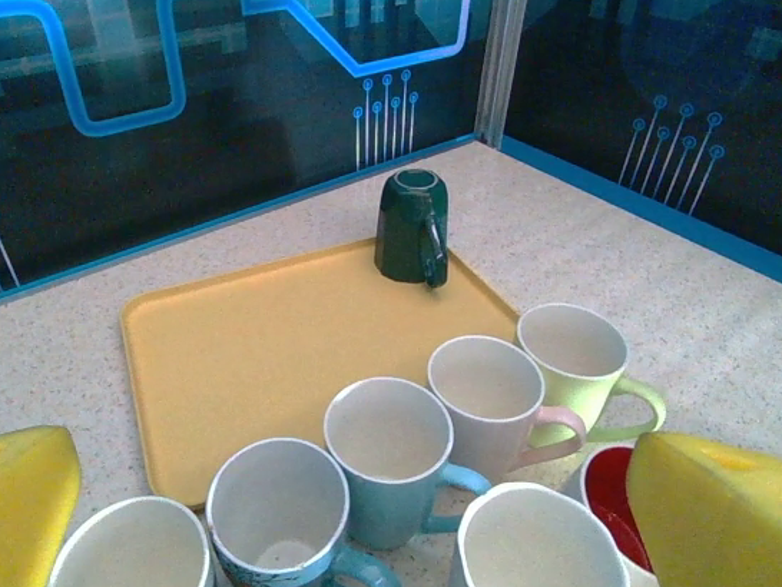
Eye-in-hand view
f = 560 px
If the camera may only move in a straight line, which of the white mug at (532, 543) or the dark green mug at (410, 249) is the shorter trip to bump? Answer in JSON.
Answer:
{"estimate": "the white mug"}
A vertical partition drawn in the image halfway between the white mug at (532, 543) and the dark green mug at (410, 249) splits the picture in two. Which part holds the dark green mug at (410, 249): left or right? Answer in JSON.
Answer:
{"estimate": "left"}
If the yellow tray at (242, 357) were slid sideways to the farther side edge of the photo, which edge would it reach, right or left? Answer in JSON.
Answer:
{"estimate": "right"}
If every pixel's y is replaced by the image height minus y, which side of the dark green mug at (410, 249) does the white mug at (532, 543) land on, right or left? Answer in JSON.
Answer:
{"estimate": "right"}
